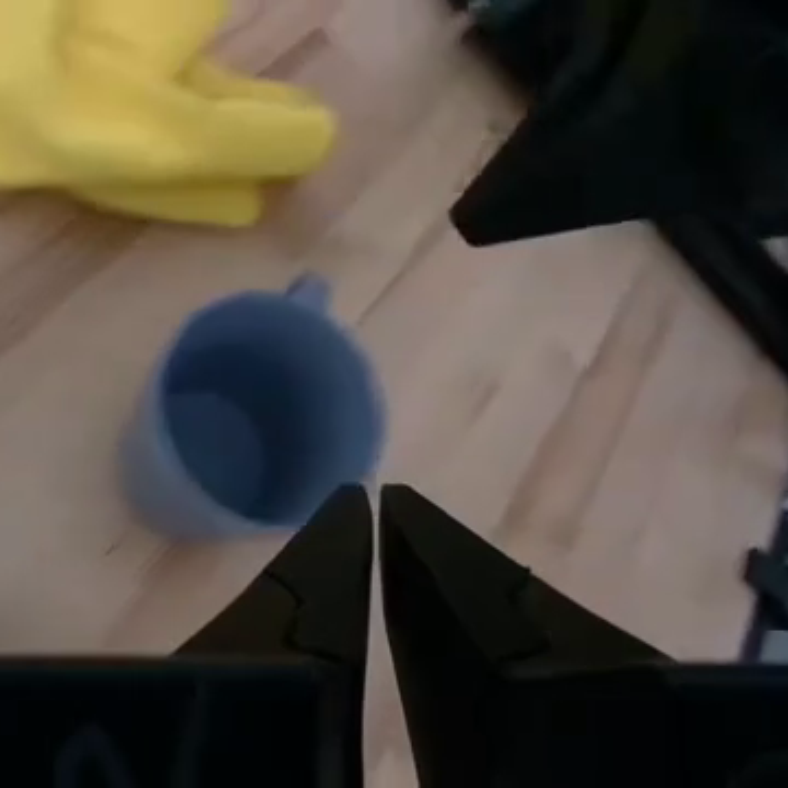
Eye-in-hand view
In the frame, the blue-grey mug relative to the yellow cloth located at (60,95) is on the right.
The vertical direction in the picture that takes the blue-grey mug to the yellow cloth located at (60,95) is up.
